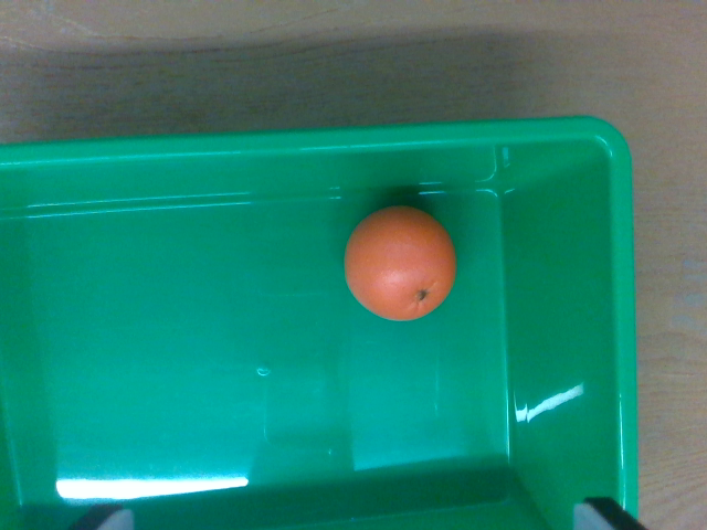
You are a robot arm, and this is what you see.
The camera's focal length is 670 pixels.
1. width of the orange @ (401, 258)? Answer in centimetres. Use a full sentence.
The orange @ (401, 258) measures 6.8 cm across.
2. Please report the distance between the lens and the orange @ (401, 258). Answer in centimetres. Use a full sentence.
Relative to the camera, the orange @ (401, 258) sits at a depth of 39.8 cm.
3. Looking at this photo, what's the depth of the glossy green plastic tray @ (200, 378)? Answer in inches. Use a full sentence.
The glossy green plastic tray @ (200, 378) is at a depth of 18.1 in.
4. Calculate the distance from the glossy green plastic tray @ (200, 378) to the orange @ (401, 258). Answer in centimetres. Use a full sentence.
Measured point to point, the glossy green plastic tray @ (200, 378) and the orange @ (401, 258) are 16.7 cm apart.
